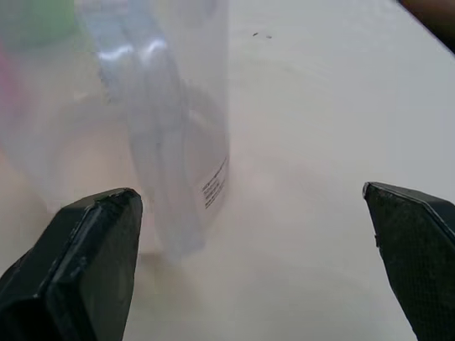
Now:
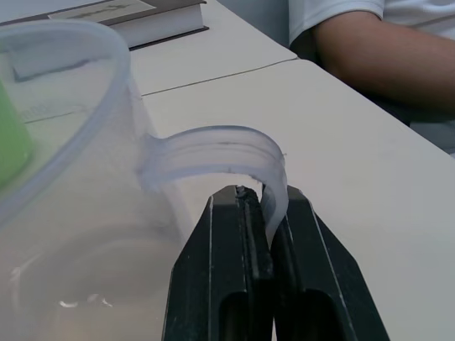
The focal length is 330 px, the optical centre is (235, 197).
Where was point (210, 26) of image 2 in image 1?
out of view
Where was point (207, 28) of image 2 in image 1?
out of view
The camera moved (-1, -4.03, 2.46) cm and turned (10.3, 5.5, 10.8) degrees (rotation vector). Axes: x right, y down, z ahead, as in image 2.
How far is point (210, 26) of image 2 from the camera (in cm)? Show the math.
In image 1: out of view, so can't triangulate
Depth by eye ≈ 49.1 cm
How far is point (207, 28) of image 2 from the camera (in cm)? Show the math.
In image 1: out of view, so can't triangulate
Depth by eye ≈ 48.5 cm
